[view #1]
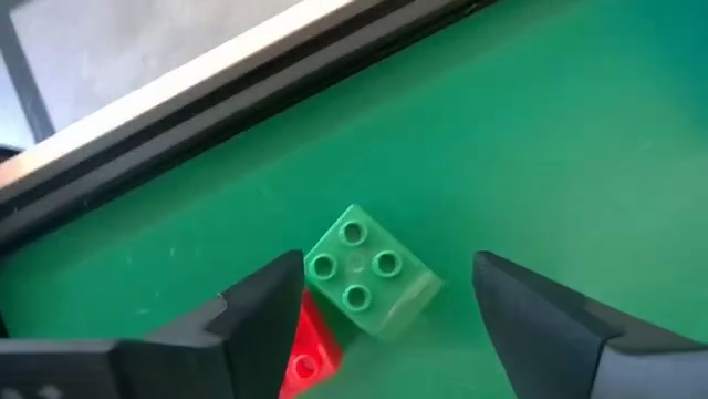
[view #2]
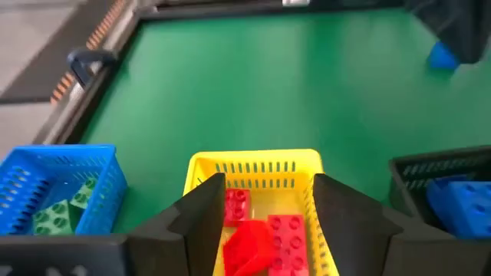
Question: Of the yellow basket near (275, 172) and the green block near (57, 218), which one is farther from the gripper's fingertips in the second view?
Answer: green block

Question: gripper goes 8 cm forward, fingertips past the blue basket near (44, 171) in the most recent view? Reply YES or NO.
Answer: NO

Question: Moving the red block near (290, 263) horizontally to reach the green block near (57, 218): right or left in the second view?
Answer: left

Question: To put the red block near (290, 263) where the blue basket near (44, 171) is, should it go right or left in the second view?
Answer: left

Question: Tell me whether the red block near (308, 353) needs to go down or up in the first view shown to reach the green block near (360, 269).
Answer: up

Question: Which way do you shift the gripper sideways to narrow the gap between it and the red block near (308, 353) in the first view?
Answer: left

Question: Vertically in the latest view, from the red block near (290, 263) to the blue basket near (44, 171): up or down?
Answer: up

